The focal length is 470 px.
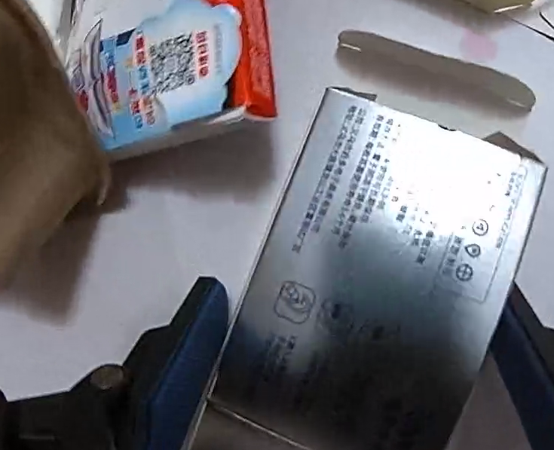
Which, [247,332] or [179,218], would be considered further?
[179,218]

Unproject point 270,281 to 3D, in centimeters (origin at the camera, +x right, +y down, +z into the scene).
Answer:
(-0.2, 1.3, 10.4)

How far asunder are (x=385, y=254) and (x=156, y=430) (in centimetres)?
6.0

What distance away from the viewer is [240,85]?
0.101 metres

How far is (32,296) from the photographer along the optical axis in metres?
0.151

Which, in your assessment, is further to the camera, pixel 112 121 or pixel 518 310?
pixel 112 121

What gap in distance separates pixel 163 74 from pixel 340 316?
7.1 cm

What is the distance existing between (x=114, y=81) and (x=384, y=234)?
80 mm

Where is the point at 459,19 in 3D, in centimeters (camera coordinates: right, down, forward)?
(5.6, -6.4, 12.5)

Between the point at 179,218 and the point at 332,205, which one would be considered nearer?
the point at 332,205

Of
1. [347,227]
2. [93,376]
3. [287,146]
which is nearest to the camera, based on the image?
[93,376]

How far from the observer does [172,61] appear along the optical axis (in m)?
0.106

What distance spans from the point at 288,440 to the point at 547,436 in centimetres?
5.6

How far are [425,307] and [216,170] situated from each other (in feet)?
0.244

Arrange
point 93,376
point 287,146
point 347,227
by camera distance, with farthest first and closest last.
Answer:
point 287,146 → point 347,227 → point 93,376

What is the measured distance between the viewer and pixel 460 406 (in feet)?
0.300

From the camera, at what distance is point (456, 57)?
0.125 m

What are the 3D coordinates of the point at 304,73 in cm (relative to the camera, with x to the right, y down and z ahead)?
(0.8, -4.6, 13.5)

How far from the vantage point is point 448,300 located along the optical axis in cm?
9.4

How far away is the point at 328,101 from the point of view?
0.349 ft

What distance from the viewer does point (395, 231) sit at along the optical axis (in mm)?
99

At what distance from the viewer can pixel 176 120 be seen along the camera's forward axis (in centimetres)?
10.8

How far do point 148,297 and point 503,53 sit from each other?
0.438 ft
